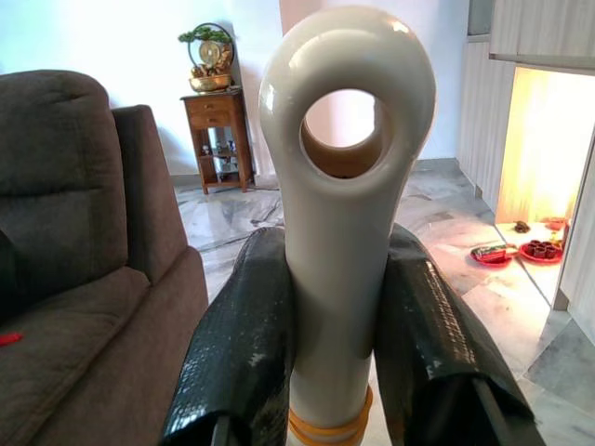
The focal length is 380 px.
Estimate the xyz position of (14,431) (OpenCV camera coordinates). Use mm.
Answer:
(-362, 266, 481)

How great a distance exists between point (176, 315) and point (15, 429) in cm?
45.7

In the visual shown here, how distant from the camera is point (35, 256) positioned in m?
0.759

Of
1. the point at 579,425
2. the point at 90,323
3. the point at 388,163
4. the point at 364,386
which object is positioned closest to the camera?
the point at 388,163

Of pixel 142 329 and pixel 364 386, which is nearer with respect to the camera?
pixel 364 386

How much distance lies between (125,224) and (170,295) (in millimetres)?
201

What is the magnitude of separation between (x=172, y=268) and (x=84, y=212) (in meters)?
0.252

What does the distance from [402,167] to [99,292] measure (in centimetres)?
84.3

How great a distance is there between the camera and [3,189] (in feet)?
2.564

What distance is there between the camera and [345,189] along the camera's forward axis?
6.2 cm

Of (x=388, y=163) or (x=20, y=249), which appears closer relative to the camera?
(x=388, y=163)

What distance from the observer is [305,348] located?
3.16 inches

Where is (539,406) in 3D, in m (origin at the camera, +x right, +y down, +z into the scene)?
(0.653, 0.505, 1.029)

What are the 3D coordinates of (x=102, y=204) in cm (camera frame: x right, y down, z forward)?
(-41.8, -3.6, 79.6)

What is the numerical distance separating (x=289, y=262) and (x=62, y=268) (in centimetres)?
85.6

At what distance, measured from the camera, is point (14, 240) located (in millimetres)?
757

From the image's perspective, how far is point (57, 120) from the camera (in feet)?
2.522

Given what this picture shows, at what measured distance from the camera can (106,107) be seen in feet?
2.674

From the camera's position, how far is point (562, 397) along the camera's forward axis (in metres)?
1.048

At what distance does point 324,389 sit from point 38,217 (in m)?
0.876

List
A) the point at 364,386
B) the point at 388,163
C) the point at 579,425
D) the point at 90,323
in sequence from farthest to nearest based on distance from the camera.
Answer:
the point at 579,425, the point at 90,323, the point at 364,386, the point at 388,163

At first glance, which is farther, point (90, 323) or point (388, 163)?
point (90, 323)

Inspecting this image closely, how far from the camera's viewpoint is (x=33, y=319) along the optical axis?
0.715m
